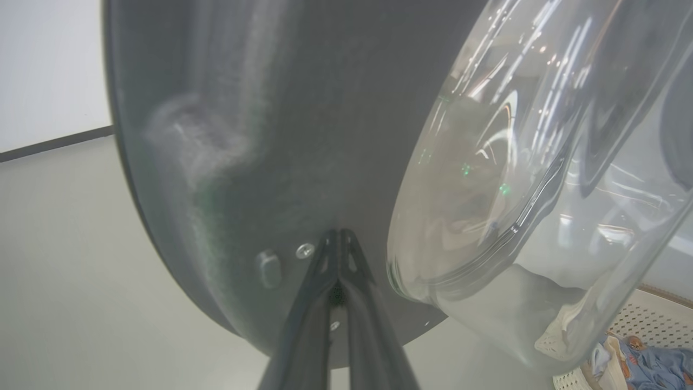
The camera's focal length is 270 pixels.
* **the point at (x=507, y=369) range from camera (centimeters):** 48.7
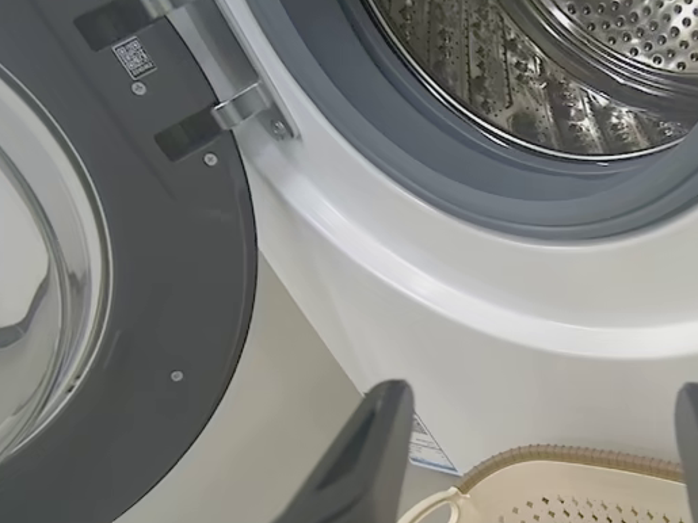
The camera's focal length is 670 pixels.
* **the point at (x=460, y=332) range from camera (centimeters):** 48.6
